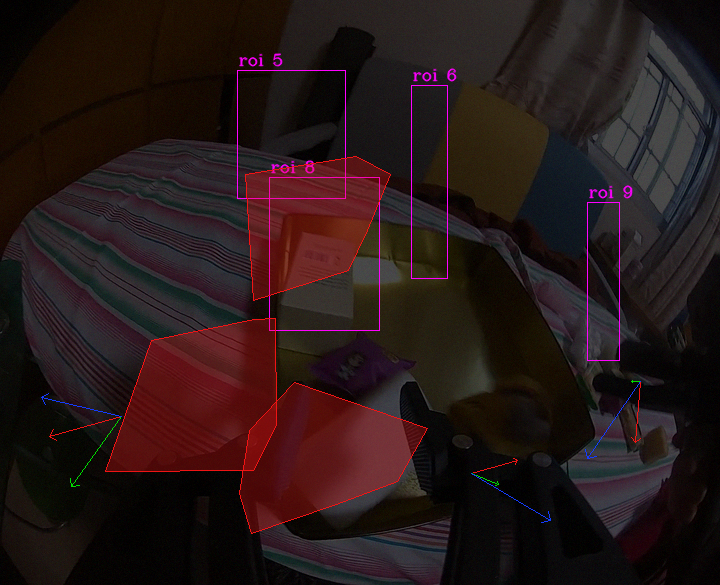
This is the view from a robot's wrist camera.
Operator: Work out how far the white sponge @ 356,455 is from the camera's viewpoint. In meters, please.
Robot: roughly 0.138 m
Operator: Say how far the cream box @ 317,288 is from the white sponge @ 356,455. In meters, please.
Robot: roughly 0.117 m
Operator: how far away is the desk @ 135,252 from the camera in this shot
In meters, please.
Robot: roughly 0.241 m
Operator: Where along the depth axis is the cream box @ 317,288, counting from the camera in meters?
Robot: roughly 0.199 m
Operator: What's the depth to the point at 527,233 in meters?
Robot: roughly 0.722 m
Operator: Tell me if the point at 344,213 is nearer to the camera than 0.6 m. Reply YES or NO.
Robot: YES
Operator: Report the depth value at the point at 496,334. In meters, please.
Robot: roughly 0.296 m
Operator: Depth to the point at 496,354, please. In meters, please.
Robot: roughly 0.274 m
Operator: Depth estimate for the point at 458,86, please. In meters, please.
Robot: roughly 0.690 m
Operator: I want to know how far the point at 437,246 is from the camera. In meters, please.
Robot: roughly 0.327 m
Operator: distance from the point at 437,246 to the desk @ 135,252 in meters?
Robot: roughly 0.367 m
